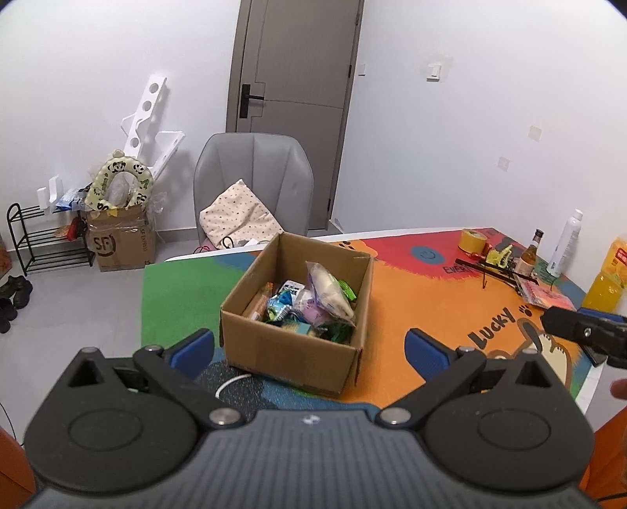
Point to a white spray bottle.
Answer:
(564, 245)

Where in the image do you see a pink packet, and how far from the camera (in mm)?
[549,298], 554 mm

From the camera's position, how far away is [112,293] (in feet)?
4.681

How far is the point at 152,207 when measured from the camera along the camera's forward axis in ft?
5.135

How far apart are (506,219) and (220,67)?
1802mm

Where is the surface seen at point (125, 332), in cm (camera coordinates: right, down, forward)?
(-91.3, 35.0, 121.3)

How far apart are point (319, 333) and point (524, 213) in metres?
1.019

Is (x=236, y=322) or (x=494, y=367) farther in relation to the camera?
(x=236, y=322)

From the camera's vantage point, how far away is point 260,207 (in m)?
1.114

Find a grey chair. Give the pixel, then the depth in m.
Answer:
[255, 184], 1.146 m

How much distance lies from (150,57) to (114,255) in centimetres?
126.6

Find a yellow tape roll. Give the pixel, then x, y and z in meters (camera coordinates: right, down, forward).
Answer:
(473, 240), at (0.458, -0.062, 0.728)

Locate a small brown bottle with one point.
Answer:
[529, 255]

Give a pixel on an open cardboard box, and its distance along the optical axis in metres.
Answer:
(288, 354), 0.299 metres

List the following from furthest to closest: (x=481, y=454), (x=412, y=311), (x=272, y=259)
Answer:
(x=412, y=311) > (x=272, y=259) > (x=481, y=454)

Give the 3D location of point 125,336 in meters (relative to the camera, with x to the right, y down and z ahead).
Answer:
(-0.905, 0.365, 1.191)

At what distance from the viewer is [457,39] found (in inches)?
37.95

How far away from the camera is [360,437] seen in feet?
0.174

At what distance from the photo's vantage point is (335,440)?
52mm

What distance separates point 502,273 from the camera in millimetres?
666

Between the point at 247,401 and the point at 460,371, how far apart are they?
0.980ft

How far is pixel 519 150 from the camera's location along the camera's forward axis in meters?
0.869

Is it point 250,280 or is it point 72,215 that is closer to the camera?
point 250,280
